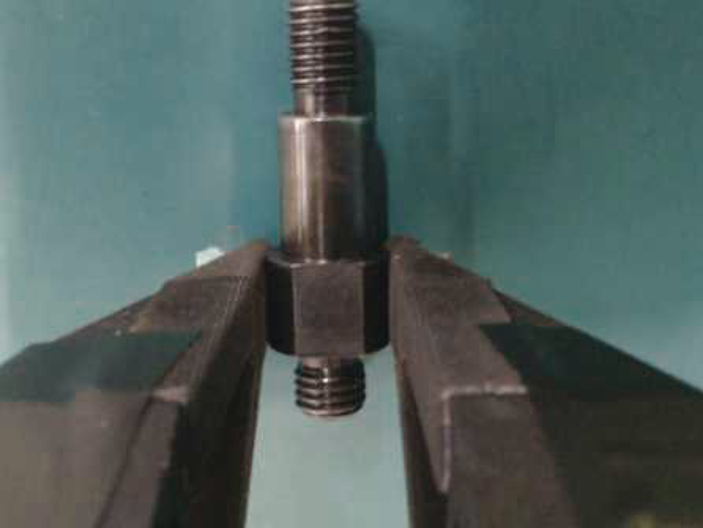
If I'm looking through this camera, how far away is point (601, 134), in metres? roughly 0.161 m
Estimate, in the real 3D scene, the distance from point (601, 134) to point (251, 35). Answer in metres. roughly 0.057 m
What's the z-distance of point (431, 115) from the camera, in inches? roughly 6.2 in
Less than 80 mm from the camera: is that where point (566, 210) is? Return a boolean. false
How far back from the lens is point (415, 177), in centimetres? roughly 16.1 cm
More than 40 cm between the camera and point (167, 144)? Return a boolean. false
